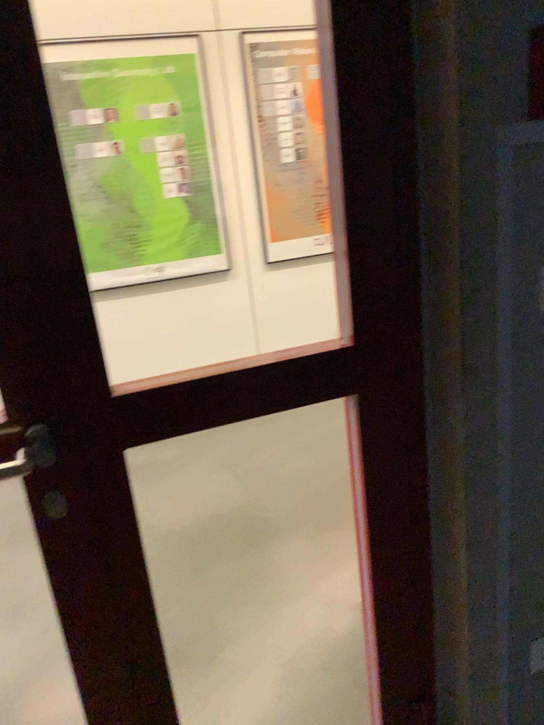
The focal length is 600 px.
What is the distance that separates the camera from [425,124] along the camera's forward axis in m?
0.94

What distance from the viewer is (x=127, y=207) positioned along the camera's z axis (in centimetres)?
339

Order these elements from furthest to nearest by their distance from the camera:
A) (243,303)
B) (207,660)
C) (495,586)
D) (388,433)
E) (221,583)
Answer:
(243,303) → (221,583) → (207,660) → (495,586) → (388,433)

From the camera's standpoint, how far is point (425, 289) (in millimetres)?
1021

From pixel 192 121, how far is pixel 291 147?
61cm

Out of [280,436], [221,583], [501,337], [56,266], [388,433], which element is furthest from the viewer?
[280,436]

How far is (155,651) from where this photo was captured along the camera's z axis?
1079 millimetres

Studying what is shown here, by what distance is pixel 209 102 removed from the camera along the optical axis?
3420 mm

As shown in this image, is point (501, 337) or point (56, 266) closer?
point (56, 266)

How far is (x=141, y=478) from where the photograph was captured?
300 cm

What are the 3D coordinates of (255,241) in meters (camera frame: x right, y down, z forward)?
(-0.10, -0.70, 3.71)

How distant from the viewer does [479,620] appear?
47.3 inches

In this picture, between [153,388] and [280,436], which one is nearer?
[153,388]

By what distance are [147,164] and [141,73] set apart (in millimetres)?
471

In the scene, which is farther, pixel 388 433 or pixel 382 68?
pixel 388 433

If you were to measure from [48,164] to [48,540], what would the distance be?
57 cm

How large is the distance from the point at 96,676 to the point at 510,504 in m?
0.80

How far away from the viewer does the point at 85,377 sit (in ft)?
2.94

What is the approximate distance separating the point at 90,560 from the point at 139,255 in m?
2.70

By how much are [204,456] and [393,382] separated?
2.23 meters

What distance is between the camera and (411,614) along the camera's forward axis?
1.22 meters

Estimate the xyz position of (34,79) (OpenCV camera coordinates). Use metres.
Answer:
(-0.31, -0.36, 0.79)

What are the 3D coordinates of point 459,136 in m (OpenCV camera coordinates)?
(0.29, -0.34, 0.92)
